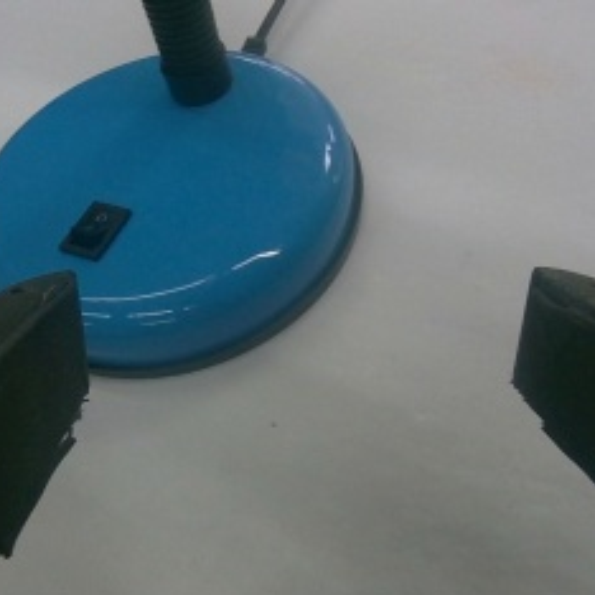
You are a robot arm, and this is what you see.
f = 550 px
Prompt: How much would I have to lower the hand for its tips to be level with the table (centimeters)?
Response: Approximately 5.1 cm

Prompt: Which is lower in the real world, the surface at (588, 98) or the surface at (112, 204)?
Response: The surface at (588, 98)

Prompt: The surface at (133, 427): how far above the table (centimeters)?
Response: Approximately 0.0 cm

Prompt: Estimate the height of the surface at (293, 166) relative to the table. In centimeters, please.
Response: Approximately 2.4 cm

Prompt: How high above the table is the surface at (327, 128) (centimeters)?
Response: Approximately 2.3 cm

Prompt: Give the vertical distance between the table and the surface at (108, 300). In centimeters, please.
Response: Approximately 2.3 cm

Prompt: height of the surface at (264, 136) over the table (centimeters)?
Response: Approximately 2.4 cm

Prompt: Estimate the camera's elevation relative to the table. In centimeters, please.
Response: Approximately 14.9 cm

